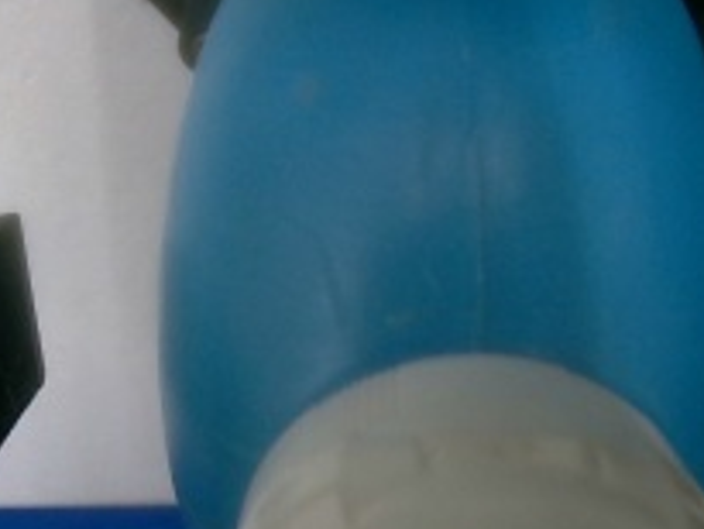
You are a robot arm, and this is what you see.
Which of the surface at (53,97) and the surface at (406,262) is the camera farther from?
the surface at (53,97)
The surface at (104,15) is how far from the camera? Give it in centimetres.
24 cm
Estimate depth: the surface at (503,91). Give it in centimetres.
8 cm
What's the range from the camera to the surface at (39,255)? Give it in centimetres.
27 cm
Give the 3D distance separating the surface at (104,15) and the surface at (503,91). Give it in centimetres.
19 cm
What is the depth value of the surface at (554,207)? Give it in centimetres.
7 cm
